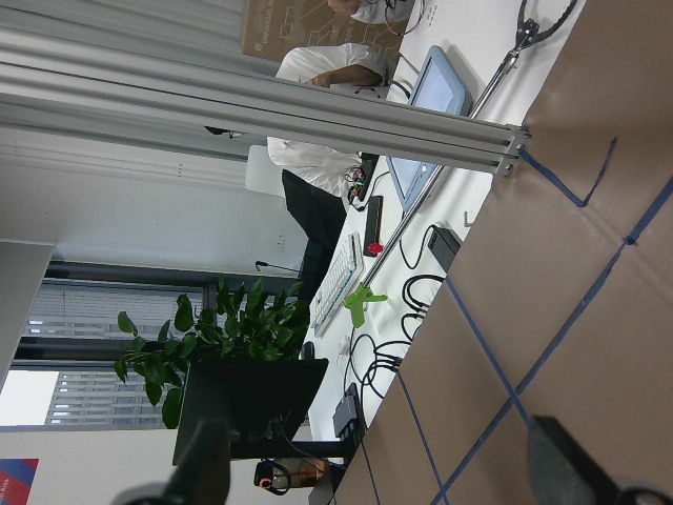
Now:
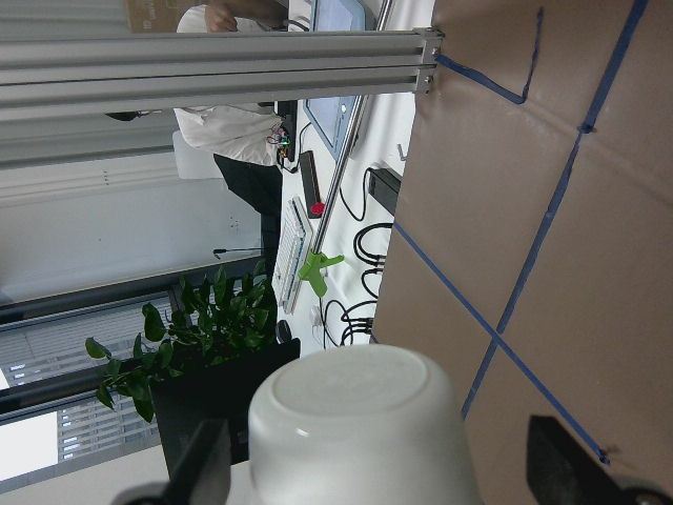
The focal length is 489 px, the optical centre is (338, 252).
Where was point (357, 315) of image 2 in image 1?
[386, 352]
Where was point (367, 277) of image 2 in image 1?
[407, 319]
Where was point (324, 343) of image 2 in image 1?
[345, 372]
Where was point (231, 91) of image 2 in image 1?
[351, 139]
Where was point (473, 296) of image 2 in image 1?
[502, 356]
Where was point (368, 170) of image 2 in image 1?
[431, 227]
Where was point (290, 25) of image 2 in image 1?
[392, 85]
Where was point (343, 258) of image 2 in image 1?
[386, 298]
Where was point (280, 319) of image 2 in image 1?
[307, 340]
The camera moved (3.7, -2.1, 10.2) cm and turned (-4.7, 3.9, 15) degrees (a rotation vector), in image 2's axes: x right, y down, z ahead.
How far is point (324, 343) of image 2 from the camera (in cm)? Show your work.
Match in image 1: (345, 372)
Lens distortion: small
With the camera's turn undone = (345, 372) rotated by (4.7, -3.9, -15) degrees = (337, 329)
Parallax in y = 329 - 343 = -14 px
Pixels from centre = 329 - 252 = 77 px
Depth = (focal length * move down - pixels from centre * move ahead) / parallax = (489 * (-2.1) - 77 * 10.2) / (-14) = (-1026.9 - 785.4) / (-14) = -1812.3 / (-14) = 129.4 cm
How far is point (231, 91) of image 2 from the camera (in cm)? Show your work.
Match in image 1: (351, 139)
Lens distortion: small
With the camera's turn undone = (351, 139) rotated by (4.7, -3.9, -15) degrees = (282, 101)
Parallax in x = 282 - 231 = 51 px
Pixels from centre = 282 - 338 = -56 px
Depth = (focal length * move right - pixels from centre * move ahead) / parallax = (489 * 3.7 - (-56) * 10.2) / 51 = (1809.3 - (-571.2)) / 51 = 2380.5 / 51 = 46.7 cm
